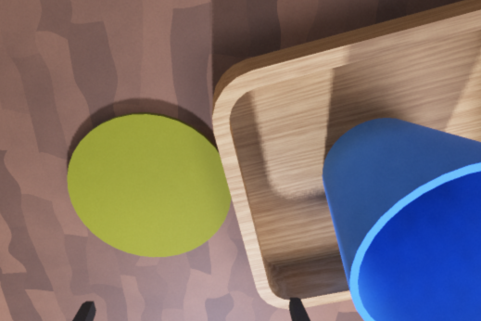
<question>what sideways move puts the gripper in line with the cup near (429, 241)? [centimeters]</question>
<answer>Right by 12.4 centimetres.</answer>
<question>How much further along its pointing direction must the tool tip go to reach the level of the cup near (429, 241)? [centimeters]</question>
<answer>Roughly 4.4 centimetres.</answer>
<question>How much more forward travel do the fingers need to be level with the coaster near (148, 185)? [centimeters]</question>
<answer>Roughly 8.1 centimetres.</answer>
<question>Which one's nearer to the gripper jaws — the tray near (337, 102) or the point at (147, 250)?</question>
<answer>The point at (147, 250).</answer>
<question>Which side of the fingers is the coaster near (148, 185) on, and how far over? [centimeters]</question>
<answer>Left by 3.0 centimetres.</answer>
<question>Say the move that gets the fingers lined up with the point at (219, 99). [centimeters]</question>
<answer>Right by 1.2 centimetres / up by 7.0 centimetres.</answer>
<question>Do the fingers need to come up or go down in the wrist cam's view to aim at the coaster near (148, 185)?</question>
<answer>Up.</answer>
